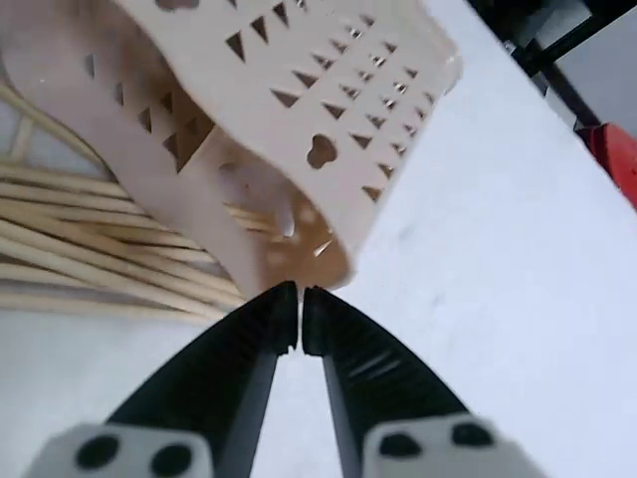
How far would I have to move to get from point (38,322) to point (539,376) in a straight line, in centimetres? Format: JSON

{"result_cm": 29.7}

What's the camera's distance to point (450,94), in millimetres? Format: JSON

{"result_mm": 363}

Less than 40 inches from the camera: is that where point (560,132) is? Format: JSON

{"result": true}

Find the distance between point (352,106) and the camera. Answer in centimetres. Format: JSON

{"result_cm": 18.1}

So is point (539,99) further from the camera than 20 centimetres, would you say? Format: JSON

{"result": true}

